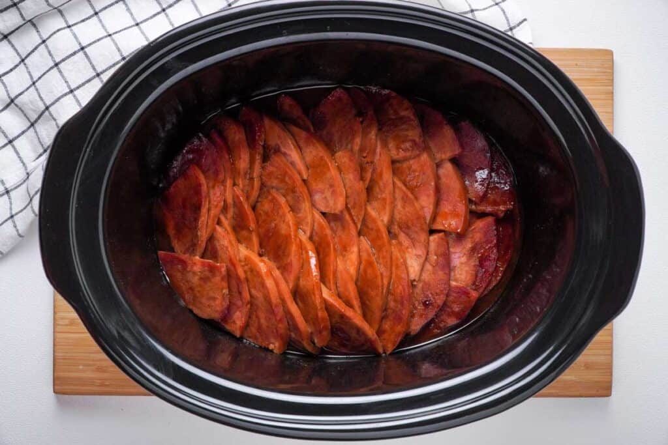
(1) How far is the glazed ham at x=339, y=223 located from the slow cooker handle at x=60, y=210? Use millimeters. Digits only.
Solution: 188
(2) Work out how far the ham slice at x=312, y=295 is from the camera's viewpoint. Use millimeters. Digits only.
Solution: 642
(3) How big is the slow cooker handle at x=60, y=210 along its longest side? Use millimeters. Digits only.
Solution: 107
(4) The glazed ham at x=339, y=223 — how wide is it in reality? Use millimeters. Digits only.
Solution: 251
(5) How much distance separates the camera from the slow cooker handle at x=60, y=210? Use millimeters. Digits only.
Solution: 596
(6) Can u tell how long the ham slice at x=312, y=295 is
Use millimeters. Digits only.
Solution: 77
